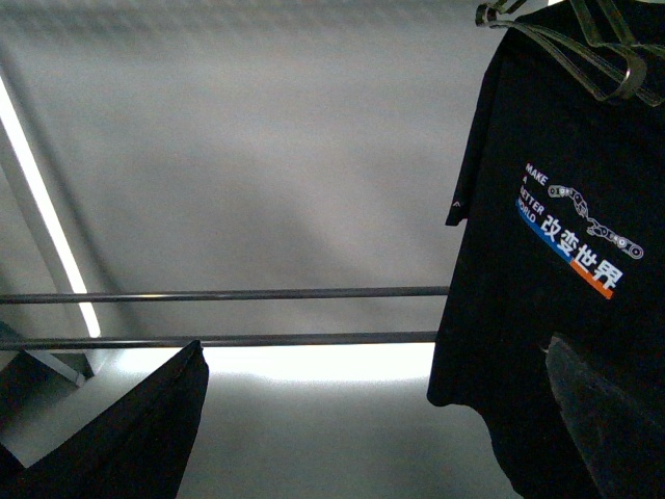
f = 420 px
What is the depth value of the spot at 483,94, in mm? 631 mm
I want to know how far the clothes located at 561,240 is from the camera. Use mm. 558 mm
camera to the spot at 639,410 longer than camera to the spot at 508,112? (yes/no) no
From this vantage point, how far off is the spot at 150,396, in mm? 78 mm
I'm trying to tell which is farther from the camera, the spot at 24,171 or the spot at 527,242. the spot at 24,171
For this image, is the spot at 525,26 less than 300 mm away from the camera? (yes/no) no
